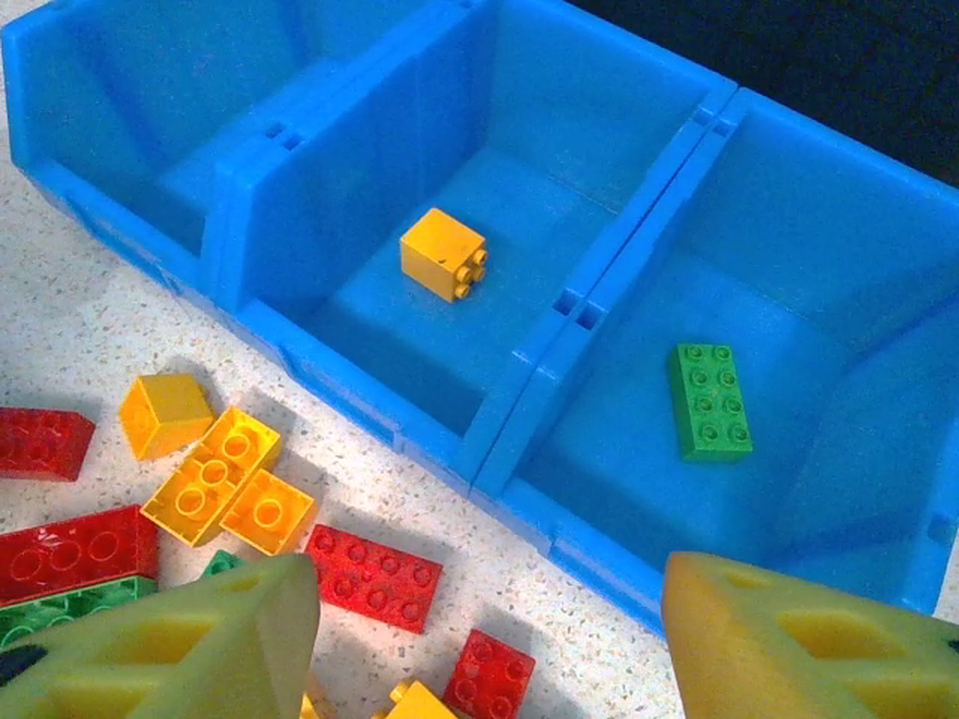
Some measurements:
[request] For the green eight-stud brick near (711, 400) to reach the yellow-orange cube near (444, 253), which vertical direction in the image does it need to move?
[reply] Up
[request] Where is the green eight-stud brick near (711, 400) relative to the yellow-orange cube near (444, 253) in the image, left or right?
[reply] Right
